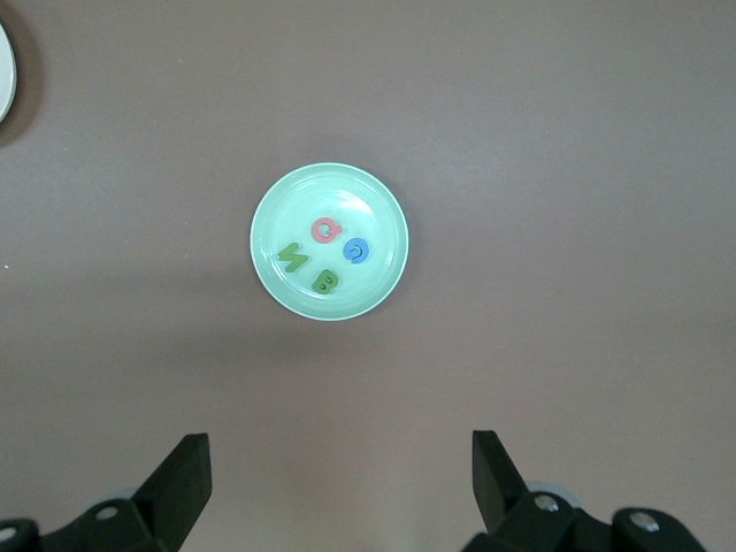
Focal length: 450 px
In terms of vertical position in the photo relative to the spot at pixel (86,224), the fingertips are further down.
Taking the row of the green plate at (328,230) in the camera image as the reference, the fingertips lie below it.
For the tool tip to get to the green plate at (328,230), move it 2 inches to the left, 3 inches up and 17 inches forward.
